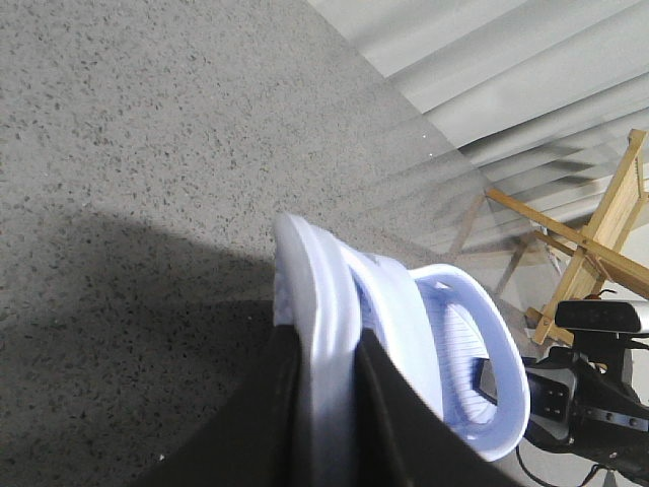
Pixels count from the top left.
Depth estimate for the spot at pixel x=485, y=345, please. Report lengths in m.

0.252

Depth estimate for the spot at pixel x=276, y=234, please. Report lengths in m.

0.126

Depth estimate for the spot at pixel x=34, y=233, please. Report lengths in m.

0.184

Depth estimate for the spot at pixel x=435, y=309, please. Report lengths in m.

0.259

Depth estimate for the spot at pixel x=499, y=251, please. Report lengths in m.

0.925

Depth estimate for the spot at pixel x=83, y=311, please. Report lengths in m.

0.190

